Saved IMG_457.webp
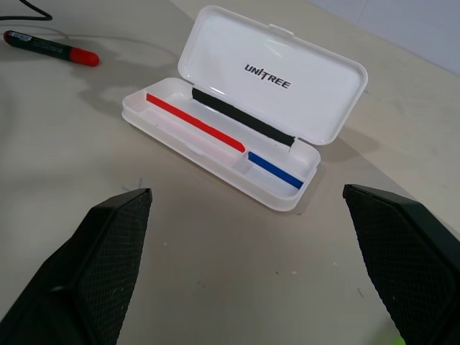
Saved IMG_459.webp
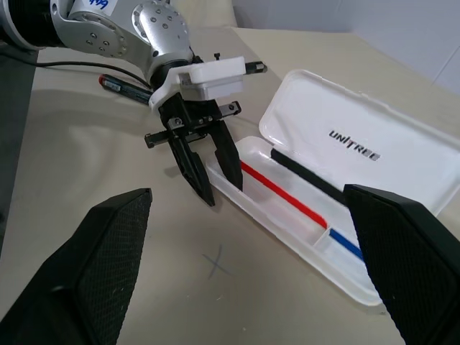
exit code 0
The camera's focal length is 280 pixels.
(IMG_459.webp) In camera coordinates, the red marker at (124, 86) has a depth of 387 mm.
